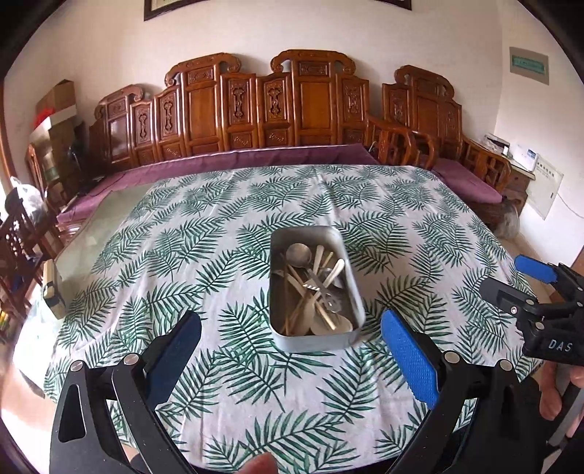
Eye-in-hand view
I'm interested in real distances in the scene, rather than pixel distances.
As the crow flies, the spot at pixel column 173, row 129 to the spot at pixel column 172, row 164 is 28.5 cm.
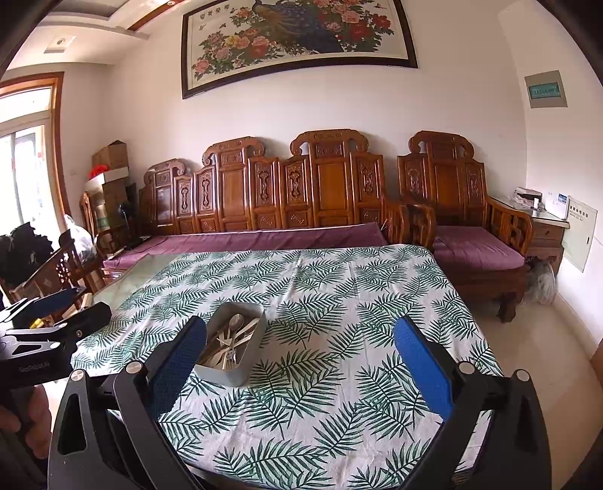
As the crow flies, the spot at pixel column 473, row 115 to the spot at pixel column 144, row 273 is 231.0 cm.
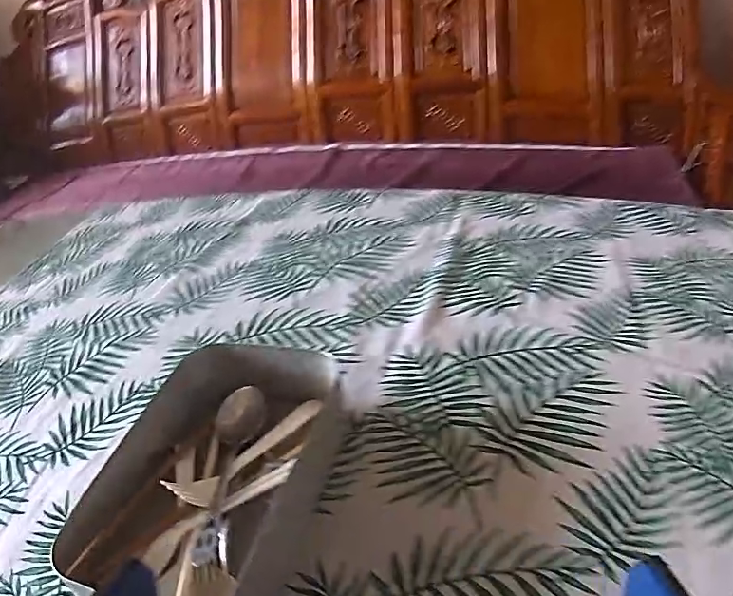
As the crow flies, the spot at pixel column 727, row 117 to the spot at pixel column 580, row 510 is 85.3 cm.
